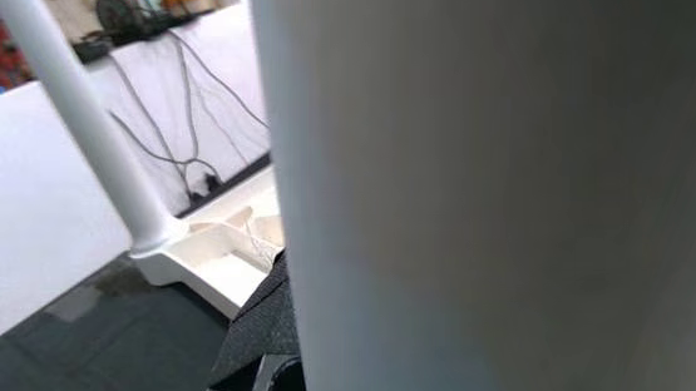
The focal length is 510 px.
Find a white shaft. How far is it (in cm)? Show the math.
Location: (26, 15)
Edge pixels: (54, 104), (89, 83)
Size in pixels = √((89 − 54)² + (104 − 83)²) = 41 px
True size ≈ 3.4 cm
Depth = focal length × true size / size in pixels = 510 × 3.4 / 41 = 42.3 cm
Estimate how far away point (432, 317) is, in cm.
5.0
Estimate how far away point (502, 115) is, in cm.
4.0
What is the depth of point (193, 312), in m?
0.375
